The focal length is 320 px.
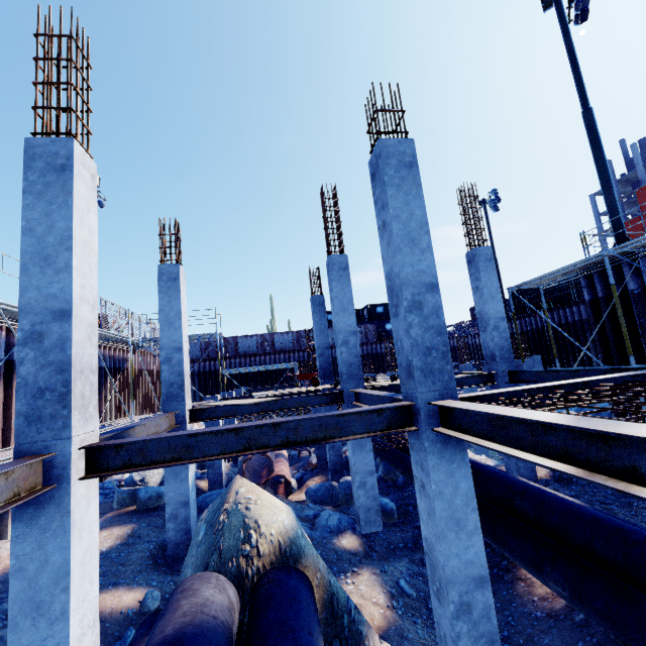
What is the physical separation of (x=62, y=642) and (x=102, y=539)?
7.43m

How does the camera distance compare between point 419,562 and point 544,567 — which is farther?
point 419,562

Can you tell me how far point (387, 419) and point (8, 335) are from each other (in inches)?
498

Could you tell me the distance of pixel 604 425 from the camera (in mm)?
2230

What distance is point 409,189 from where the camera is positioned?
5078 millimetres

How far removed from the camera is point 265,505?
5.66 meters

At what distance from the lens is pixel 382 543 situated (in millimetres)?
9445

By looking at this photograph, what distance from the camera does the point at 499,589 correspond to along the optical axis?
7293mm

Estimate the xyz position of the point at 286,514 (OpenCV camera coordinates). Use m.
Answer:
(-0.63, 3.27, 5.52)

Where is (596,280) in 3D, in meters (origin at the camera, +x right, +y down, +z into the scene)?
(9.62, -1.51, 11.38)

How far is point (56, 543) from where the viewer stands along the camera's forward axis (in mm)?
3656

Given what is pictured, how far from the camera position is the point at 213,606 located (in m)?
3.80

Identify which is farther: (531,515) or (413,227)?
(531,515)

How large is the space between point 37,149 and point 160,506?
454 inches

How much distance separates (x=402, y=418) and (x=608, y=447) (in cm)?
269

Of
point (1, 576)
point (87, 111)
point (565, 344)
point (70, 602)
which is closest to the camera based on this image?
point (70, 602)

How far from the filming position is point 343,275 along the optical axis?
999 centimetres

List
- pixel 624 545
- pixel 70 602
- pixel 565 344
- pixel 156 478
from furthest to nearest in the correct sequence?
pixel 565 344, pixel 156 478, pixel 624 545, pixel 70 602

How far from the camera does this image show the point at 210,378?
1278 inches

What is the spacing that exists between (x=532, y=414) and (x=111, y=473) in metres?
4.71

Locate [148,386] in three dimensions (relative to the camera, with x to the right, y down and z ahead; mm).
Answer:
(-11615, 4208, 21547)

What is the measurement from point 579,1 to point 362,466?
1915 cm
